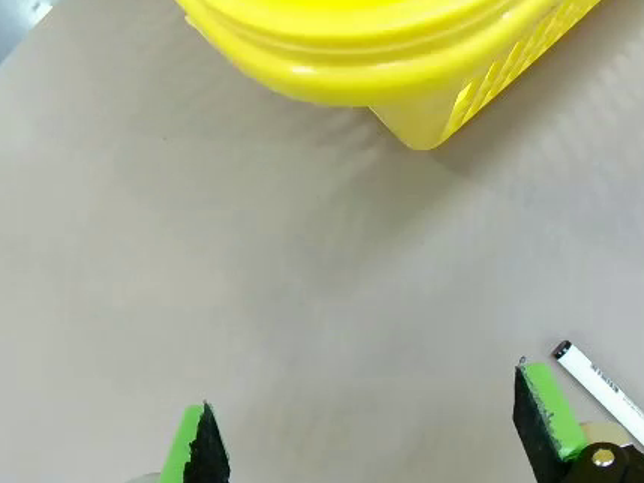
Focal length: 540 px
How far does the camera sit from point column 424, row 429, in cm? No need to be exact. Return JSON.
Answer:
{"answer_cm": 23}
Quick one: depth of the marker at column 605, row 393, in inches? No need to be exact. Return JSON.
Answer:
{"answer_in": 9}
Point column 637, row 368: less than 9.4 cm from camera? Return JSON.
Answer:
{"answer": false}
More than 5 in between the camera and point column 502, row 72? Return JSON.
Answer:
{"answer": true}
